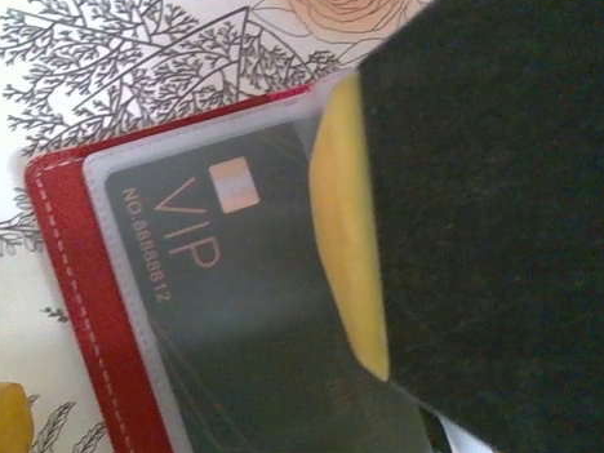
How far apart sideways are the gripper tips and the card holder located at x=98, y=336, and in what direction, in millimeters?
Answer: 38 millimeters to the left
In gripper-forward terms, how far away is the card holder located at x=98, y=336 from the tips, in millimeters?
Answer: 15 millimeters
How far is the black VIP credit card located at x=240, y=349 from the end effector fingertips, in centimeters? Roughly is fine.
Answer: 2 centimeters
